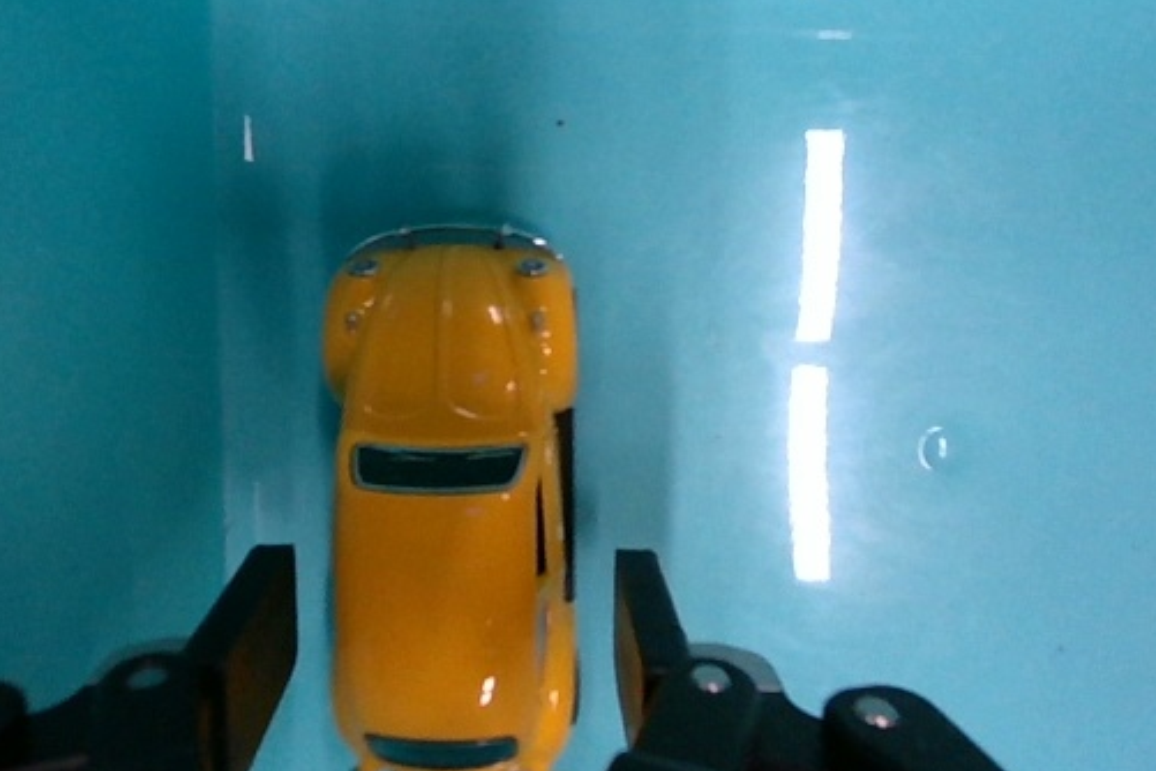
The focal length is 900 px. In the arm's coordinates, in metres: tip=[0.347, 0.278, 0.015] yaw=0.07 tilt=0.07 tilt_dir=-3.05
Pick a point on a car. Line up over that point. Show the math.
Car: at (451, 478)
Going straight down, the gripper lands at: (454, 592)
Gap right in the picture ≈ 0.003 m
Gap up in the picture ≈ 0.029 m
Picture right, in the arm's axes = (cos(yaw), sin(yaw)) = (cos(0.07), sin(0.07)) = (0.998, 0.070)
Picture up, in the arm's axes = (-sin(yaw), cos(yaw)) = (-0.070, 0.998)
Move = gap right × picture right + gap up × picture up = 0.003 × (0.998, 0.070) + 0.029 × (-0.070, 0.998) = (0.001, 0.029) m
New position = tip + move = (0.347, 0.278) + (0.001, 0.029) = (0.348, 0.307) m
Length of the move = √(0.001² + 0.029²) = 0.029 m
Lined up before the move (within 0.02 m)? 0.029 ≥ 0.02, so no
